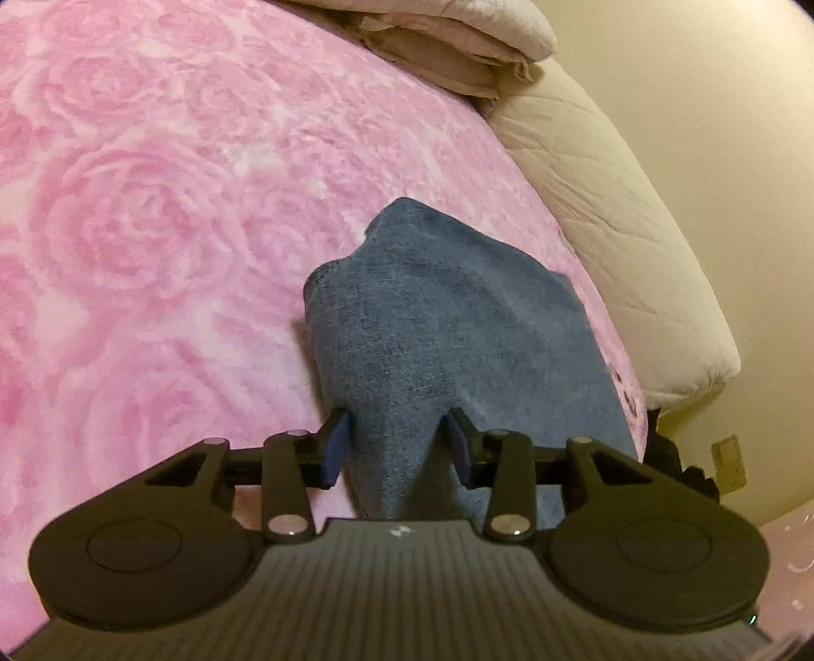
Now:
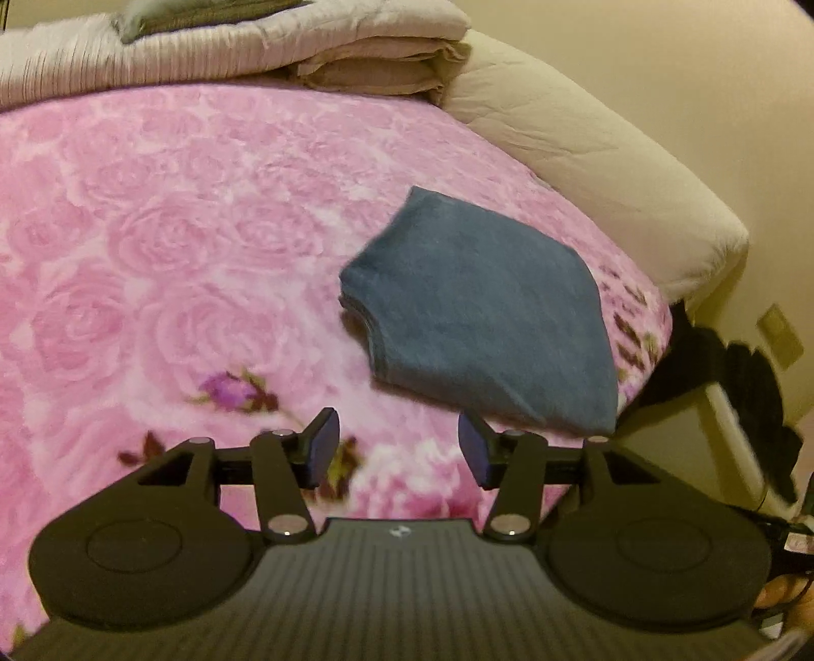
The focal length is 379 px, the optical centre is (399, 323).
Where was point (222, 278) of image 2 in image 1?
[209, 332]
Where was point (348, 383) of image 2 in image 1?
hidden
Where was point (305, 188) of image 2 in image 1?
[346, 184]
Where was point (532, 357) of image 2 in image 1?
hidden
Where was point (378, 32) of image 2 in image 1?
[465, 17]
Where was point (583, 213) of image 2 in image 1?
[598, 293]
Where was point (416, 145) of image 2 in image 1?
[466, 161]
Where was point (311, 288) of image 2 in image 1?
hidden
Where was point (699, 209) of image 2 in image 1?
[709, 331]
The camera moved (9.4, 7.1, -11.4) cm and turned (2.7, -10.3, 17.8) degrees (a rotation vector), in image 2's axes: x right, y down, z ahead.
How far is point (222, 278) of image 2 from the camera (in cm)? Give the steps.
Same point in image 1: (209, 332)
Lens distortion: too large to triangulate
Depth by eye ≈ 28.8 cm
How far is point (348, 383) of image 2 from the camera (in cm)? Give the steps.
Same point in image 1: hidden, so can't triangulate
Depth by eye ≈ 26.5 cm
